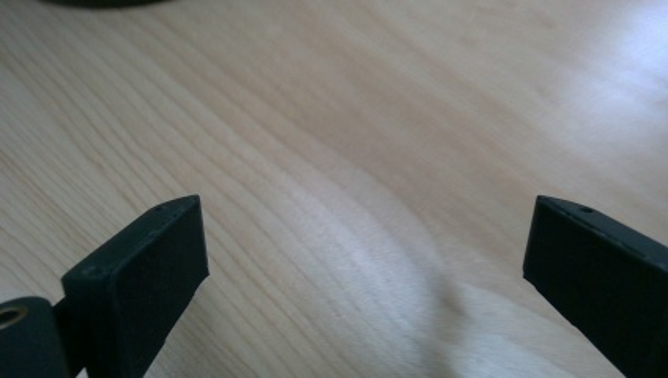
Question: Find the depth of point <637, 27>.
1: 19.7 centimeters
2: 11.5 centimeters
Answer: 1

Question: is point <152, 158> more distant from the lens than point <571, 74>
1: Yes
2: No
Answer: 2

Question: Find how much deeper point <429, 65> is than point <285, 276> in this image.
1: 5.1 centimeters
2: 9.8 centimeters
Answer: 1

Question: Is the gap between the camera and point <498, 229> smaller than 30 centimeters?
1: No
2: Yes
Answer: 2

